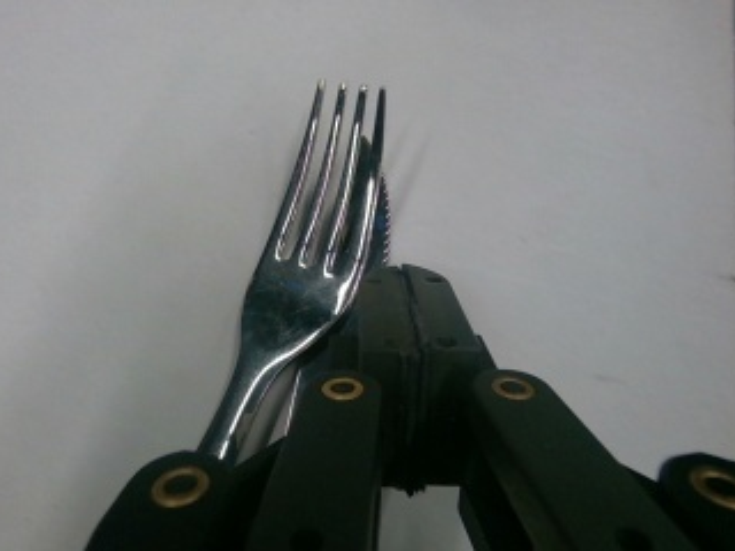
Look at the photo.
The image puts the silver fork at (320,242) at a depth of 10.3 centimeters.
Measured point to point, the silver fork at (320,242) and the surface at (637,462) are 8.0 centimeters apart.
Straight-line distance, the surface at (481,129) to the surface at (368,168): 3.9 centimeters.
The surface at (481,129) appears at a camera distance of 13.7 centimeters.
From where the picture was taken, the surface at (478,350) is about 7.3 centimeters away.
